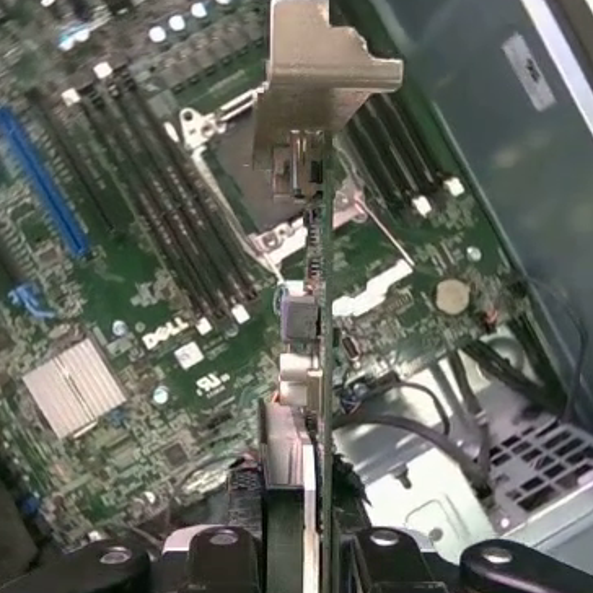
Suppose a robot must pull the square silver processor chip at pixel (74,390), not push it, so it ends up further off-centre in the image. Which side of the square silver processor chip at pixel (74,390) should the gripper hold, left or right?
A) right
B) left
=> B) left
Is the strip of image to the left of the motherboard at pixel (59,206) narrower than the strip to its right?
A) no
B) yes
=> B) yes
